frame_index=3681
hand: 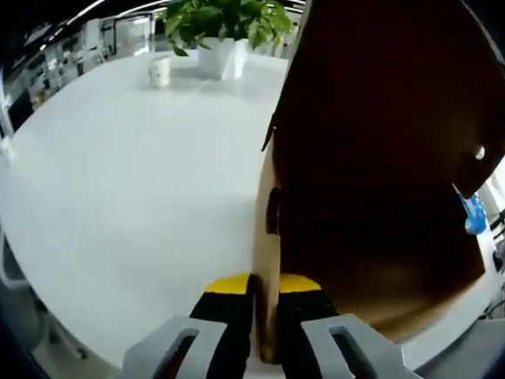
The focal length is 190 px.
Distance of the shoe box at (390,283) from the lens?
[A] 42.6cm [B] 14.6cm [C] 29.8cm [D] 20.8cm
[B] 14.6cm
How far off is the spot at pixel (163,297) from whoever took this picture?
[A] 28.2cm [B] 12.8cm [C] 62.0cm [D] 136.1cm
[B] 12.8cm
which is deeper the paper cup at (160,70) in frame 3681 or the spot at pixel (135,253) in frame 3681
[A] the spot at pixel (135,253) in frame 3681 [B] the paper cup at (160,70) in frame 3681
[B] the paper cup at (160,70) in frame 3681
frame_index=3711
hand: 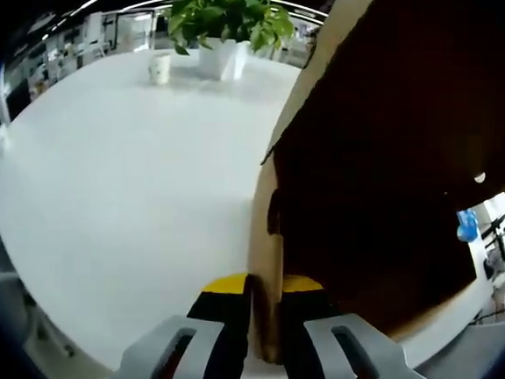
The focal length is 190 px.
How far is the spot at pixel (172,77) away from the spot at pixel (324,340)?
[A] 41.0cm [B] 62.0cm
[B] 62.0cm
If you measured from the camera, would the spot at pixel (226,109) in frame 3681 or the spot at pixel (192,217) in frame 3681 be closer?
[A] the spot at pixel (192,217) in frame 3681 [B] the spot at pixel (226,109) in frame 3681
[A] the spot at pixel (192,217) in frame 3681
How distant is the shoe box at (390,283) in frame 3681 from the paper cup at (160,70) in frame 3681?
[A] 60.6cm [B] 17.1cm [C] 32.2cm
[A] 60.6cm
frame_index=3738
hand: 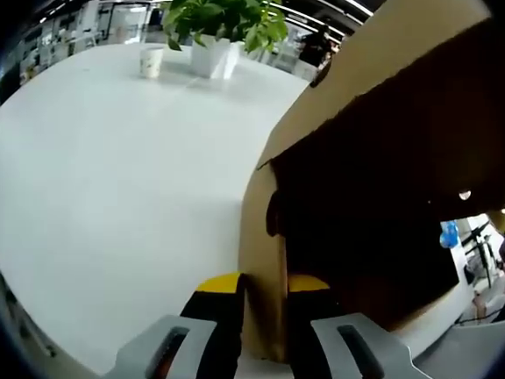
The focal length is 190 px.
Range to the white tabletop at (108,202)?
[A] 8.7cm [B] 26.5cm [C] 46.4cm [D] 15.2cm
[D] 15.2cm
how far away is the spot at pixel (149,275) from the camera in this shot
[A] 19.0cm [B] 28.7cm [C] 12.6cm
[C] 12.6cm
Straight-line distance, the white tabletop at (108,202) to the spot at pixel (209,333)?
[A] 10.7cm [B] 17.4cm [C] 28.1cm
[B] 17.4cm
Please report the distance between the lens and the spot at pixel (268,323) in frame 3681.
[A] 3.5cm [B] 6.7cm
[B] 6.7cm
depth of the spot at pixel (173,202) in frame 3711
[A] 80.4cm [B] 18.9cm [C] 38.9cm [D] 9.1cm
[B] 18.9cm
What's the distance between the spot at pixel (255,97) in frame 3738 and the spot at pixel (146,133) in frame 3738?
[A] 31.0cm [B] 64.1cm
[A] 31.0cm
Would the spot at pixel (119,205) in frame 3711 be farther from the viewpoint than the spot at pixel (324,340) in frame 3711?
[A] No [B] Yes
[B] Yes
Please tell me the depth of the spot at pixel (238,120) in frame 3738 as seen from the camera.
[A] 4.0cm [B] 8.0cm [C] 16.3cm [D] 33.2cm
[D] 33.2cm
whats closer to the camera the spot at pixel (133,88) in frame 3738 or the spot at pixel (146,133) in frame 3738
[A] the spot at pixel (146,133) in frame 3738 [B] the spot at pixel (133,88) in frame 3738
[A] the spot at pixel (146,133) in frame 3738
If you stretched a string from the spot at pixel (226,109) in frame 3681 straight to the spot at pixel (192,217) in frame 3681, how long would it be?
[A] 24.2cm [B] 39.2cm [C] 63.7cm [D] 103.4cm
[A] 24.2cm
